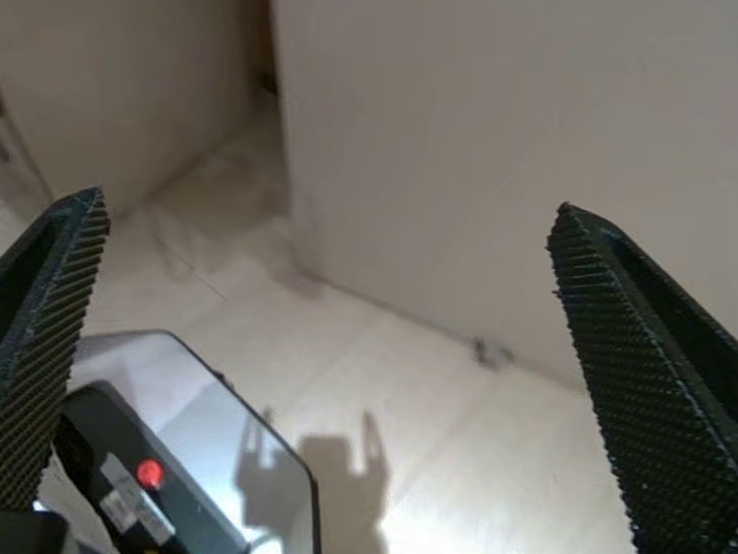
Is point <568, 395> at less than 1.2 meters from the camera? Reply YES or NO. YES
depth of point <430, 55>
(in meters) The camera is 0.579 meters from point <430, 55>.
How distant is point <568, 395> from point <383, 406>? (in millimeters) 243 millimeters or so.
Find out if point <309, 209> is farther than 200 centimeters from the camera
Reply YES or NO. NO
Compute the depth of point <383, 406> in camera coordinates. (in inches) 36.0 inches, roughly.
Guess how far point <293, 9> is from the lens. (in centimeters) Depth: 60.3 centimeters.
